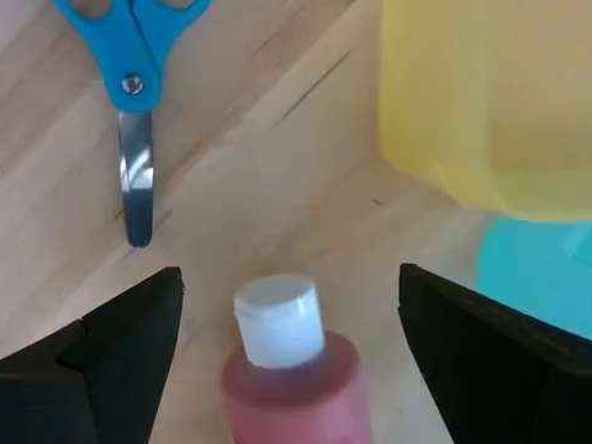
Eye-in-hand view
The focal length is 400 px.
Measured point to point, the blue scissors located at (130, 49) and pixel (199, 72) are 0.024m apart.
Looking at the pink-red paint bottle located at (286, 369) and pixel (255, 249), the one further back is pixel (255, 249).
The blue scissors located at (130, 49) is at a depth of 0.131m.
